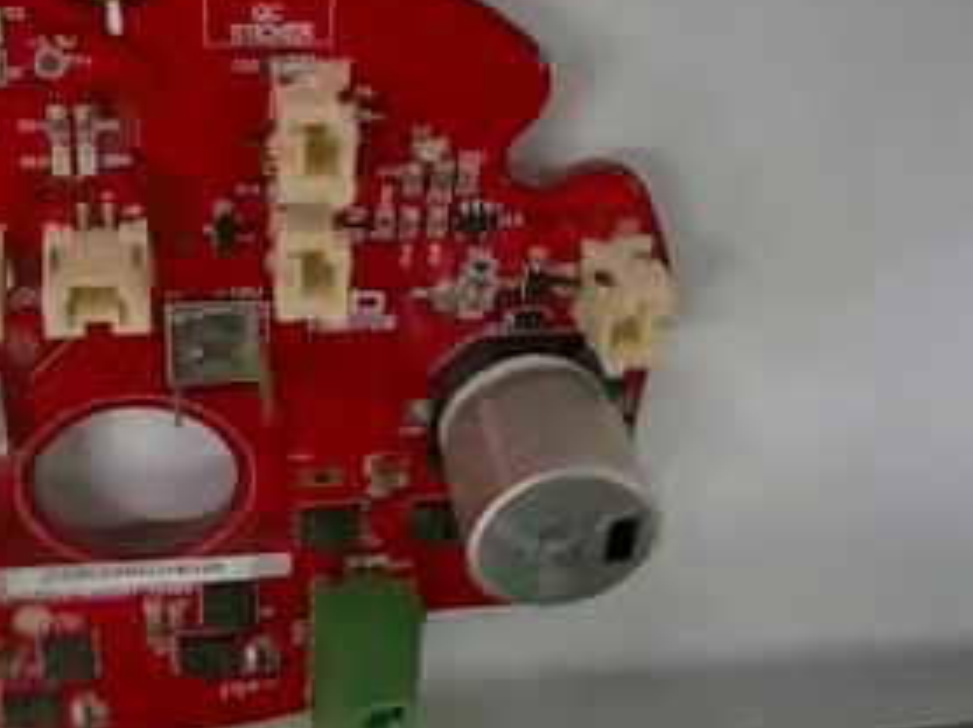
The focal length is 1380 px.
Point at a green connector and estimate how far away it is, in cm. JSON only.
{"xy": [369, 649], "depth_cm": 12.8}
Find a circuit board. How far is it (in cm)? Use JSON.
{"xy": [274, 190], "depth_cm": 10.5}
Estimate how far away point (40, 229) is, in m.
0.11
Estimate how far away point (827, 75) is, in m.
0.12
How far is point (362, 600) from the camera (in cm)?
13.0
